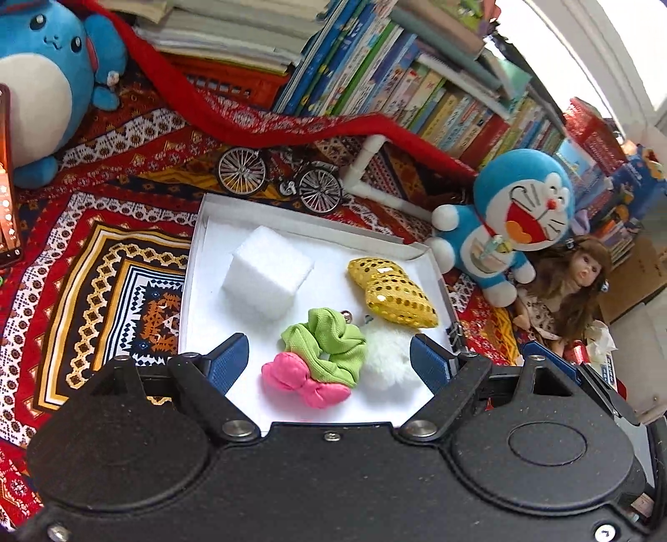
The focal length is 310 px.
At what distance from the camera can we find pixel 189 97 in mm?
290

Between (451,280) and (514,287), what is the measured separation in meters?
0.124

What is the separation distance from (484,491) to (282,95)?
1.414 ft

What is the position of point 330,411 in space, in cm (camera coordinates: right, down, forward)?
(-0.1, 13.1, 25.3)

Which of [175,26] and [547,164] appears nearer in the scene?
[175,26]

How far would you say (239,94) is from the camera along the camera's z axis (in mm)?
336

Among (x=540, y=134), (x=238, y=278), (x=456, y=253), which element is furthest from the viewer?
(x=540, y=134)

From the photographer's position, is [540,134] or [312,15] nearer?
[312,15]

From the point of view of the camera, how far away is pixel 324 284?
13.39 inches

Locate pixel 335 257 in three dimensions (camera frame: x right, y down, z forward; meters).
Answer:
(0.005, -0.007, 0.372)

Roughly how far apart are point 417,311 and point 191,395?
0.247 m

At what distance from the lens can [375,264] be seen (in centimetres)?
34.0

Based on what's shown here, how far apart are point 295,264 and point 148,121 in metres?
0.279

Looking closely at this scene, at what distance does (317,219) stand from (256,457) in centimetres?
31.2

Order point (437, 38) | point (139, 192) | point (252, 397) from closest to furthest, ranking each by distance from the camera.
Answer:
point (252, 397)
point (139, 192)
point (437, 38)

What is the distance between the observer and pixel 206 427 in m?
0.061

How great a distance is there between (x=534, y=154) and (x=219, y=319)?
0.442 meters

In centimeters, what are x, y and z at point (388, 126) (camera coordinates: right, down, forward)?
(7.9, -18.8, 39.7)

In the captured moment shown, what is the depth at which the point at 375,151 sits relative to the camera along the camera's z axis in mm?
421

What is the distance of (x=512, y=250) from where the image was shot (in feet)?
1.404

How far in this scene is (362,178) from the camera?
0.503 meters

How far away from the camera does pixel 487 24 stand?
0.358 metres

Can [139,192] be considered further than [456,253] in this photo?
No
